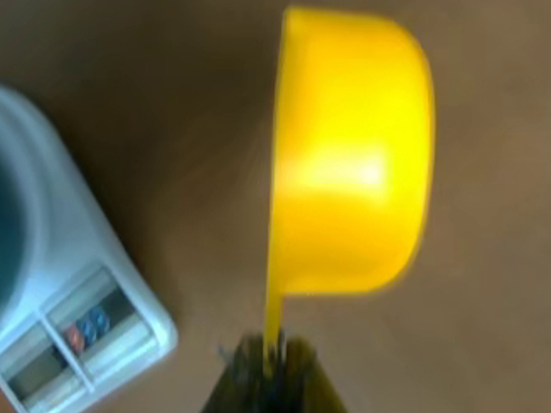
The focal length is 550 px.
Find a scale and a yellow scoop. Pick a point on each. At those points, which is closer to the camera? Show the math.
Scale: at (81, 332), depth ≈ 33.3 cm
Yellow scoop: at (351, 164), depth ≈ 10.2 cm
Compare the depths: 10.2 < 33.3
Closer: yellow scoop
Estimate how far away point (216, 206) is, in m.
0.30
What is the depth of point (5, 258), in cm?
29.2
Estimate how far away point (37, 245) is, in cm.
31.8
